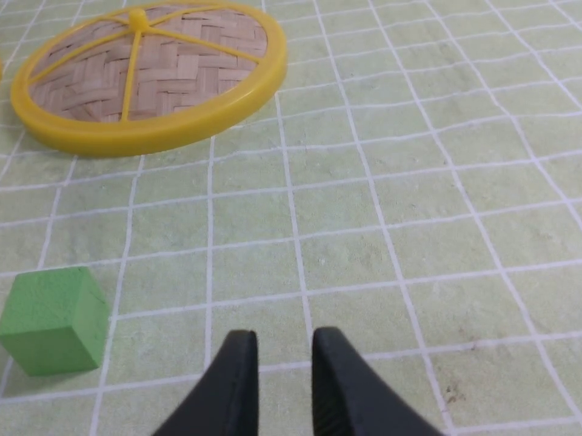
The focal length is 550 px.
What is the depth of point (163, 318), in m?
0.28
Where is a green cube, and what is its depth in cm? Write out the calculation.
Position in the image: (54, 319)
Opposite edges: (47, 270), (58, 374)
Span in the image = sqrt((58 - 47)^2 + (374 - 270)^2) = 105 px
Physical span ≈ 4.9 cm
Distance = focal length * physical span / span in the image = 550 * 4.9 / 105 = 25.7 cm
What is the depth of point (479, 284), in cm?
26.6
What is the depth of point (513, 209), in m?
0.30
